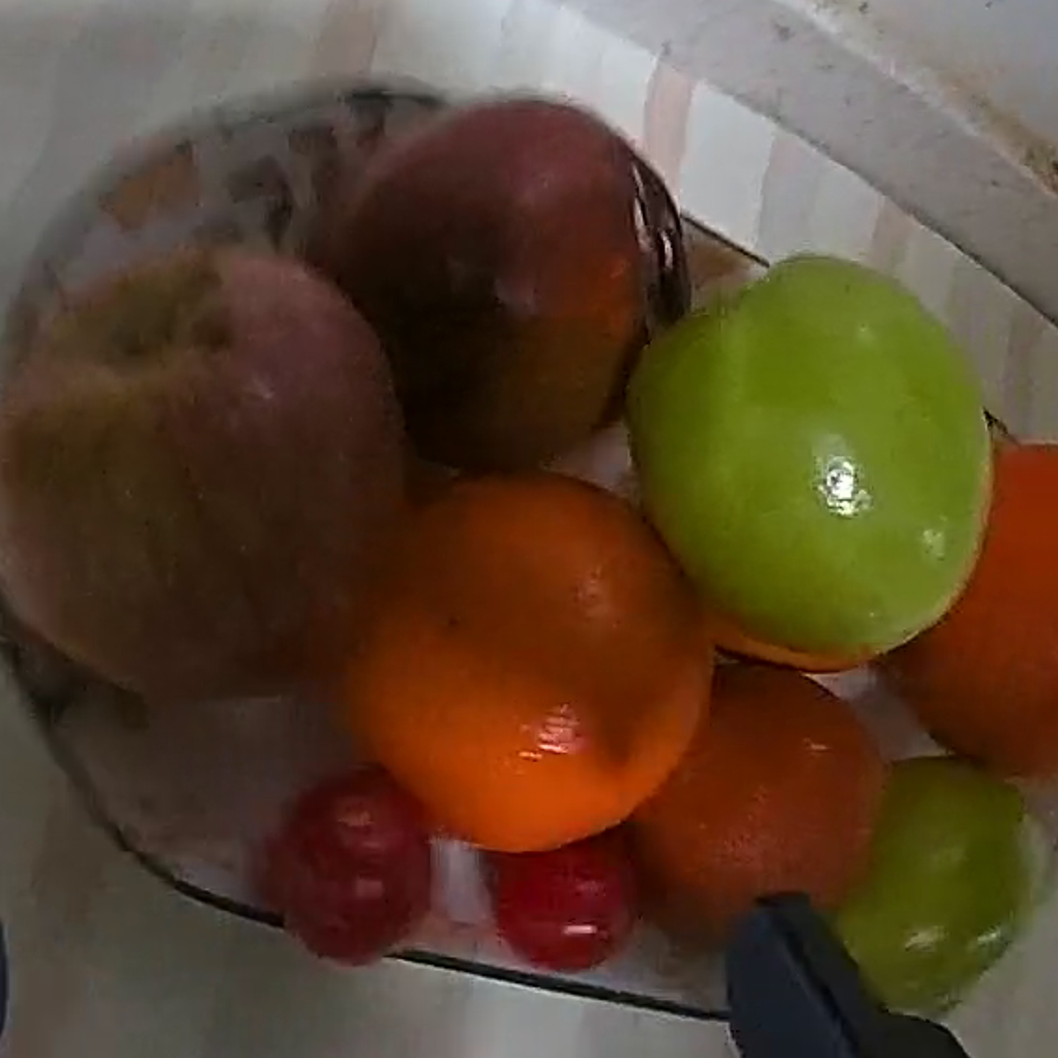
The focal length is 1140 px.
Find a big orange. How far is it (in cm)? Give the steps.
Pixel: (533, 664)
Endpoints: (457, 835), (607, 492)
Apparent span = √((607 − 457)² + (835 − 492)²) = 374 px
True span ≈ 6.1 cm
Distance from the camera = focal length × true span / apparent span = 1140 × 6.1 / 374 = 18.6 cm
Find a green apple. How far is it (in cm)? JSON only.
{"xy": [813, 446], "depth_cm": 15.3}
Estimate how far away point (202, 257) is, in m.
0.156
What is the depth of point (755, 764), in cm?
19.4
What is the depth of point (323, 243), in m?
0.191
